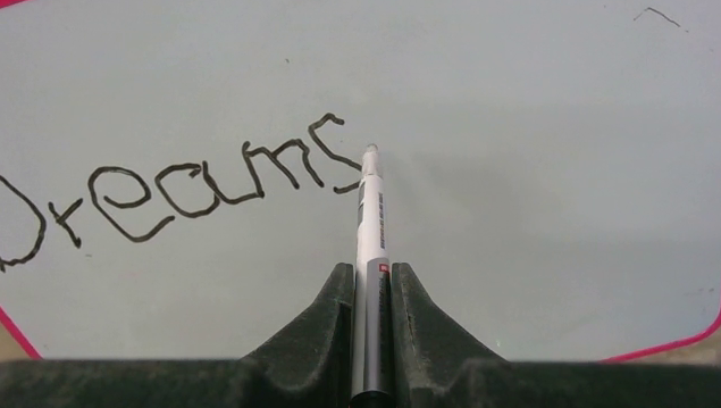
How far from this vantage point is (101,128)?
234 millimetres

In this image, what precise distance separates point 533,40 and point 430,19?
46 mm

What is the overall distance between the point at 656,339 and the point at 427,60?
225 millimetres

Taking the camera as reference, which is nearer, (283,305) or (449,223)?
(449,223)

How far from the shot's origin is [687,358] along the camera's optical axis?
0.324 metres

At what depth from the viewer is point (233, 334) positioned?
0.288 metres

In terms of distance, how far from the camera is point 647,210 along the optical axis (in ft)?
0.829

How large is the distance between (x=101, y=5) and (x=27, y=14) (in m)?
0.032

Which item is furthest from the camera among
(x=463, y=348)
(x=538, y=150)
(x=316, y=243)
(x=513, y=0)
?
(x=316, y=243)

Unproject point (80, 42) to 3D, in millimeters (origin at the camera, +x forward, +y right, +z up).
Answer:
(216, -120, 69)

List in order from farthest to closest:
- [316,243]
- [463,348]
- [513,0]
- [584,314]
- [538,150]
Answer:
[584,314]
[316,243]
[538,150]
[513,0]
[463,348]

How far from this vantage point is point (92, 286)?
10.76 inches

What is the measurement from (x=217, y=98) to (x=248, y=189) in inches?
1.81

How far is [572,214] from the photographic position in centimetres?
25.3

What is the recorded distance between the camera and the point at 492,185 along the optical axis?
24.6 centimetres

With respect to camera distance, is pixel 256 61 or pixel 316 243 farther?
pixel 316 243

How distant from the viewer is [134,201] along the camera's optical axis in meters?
0.250

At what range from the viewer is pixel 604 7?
209 millimetres

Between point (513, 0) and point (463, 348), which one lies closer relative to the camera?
point (463, 348)

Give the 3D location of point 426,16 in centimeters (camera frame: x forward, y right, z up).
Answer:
(21.1, 2.8, 7.9)

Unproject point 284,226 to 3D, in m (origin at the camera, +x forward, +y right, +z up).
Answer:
(0.256, -0.039, -0.012)

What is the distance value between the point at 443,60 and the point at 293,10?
2.66 inches

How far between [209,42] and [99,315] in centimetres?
17.0
